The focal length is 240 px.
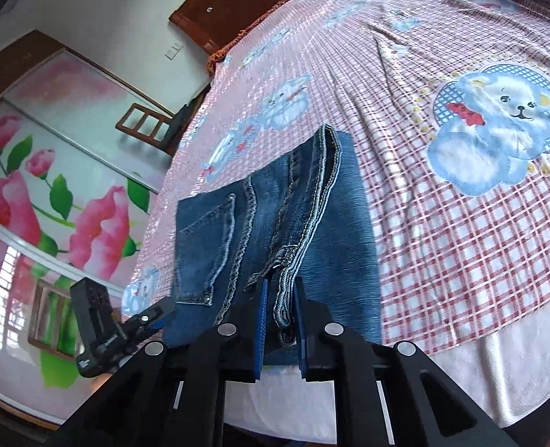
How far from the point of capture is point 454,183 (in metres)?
0.137

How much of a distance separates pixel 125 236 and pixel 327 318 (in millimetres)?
1610

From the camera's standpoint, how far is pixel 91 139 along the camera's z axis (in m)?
1.287

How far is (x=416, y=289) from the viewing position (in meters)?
0.133

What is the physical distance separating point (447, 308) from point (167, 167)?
201.4 centimetres

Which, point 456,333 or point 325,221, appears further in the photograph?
point 325,221

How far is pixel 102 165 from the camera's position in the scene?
4.365 feet

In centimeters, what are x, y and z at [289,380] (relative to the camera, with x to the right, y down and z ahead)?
(1.2, 13.3, 16.8)

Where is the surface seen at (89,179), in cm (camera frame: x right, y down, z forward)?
(-126.7, -30.5, 123.4)

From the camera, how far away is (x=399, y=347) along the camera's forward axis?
6.3 cm

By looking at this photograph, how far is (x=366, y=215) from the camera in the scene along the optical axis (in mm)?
175

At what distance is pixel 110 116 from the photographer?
1464 mm

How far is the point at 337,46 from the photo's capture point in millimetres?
372

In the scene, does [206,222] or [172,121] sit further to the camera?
[172,121]

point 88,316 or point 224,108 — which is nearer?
point 88,316

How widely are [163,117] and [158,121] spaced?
5.1 centimetres

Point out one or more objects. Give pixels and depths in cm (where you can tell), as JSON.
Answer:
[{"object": "wooden chair", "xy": [146, 127], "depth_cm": 156.4}, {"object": "pants", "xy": [272, 231]}, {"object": "floral wardrobe", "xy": [31, 199]}]

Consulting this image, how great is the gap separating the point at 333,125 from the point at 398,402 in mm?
278
